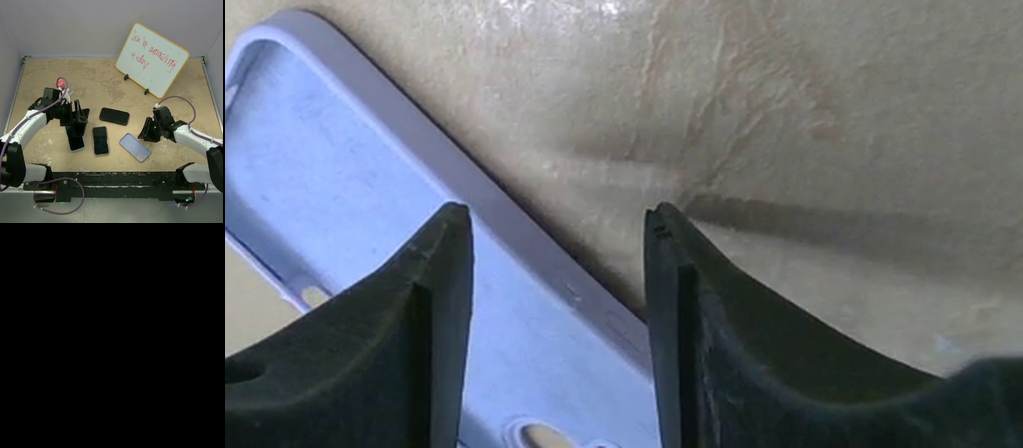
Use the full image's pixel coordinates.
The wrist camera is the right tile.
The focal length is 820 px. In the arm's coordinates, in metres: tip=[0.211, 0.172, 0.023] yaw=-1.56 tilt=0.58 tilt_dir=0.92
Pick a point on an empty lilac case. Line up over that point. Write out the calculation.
Empty lilac case: at (341, 168)
Where the gripper would land: (592, 180)
Error right in the image ≈ -0.062 m
Error up in the image ≈ -0.013 m
Image right, in the arm's axes = (cos(yaw), sin(yaw)) = (cos(-1.56), sin(-1.56)) = (0.011, -1.000)
Image up, in the arm's axes = (-sin(yaw), cos(yaw)) = (1.000, 0.011)
Move = error right · image right + error up · image up = -0.062 · (0.011, -1.000) + (-0.013) · (1.000, 0.011) = (-0.014, 0.062) m
Goal = tip + move = (0.211, 0.172) + (-0.014, 0.062) = (0.197, 0.234) m
Distance to move = √((-0.014)² + 0.062²) = 0.064 m
Lined up before moving (within 0.02 m)? 0.064 ≥ 0.02, so no
